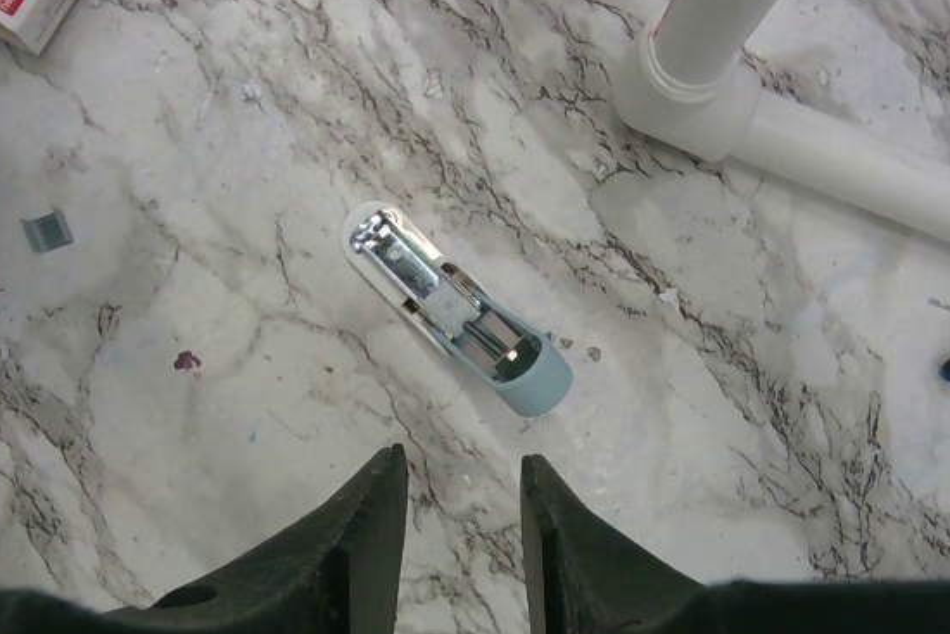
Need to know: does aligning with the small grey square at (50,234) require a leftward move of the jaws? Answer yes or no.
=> Yes.
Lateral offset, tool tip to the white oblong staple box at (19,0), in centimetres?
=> About 15.4 centimetres left, I think.
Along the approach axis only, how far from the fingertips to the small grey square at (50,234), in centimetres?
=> The small grey square at (50,234) is 12.2 centimetres ahead.
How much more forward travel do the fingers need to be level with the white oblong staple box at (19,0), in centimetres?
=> 16.7 centimetres from the fingertips.
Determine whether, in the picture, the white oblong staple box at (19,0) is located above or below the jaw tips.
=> The white oblong staple box at (19,0) appears above the jaw tips in the picture.
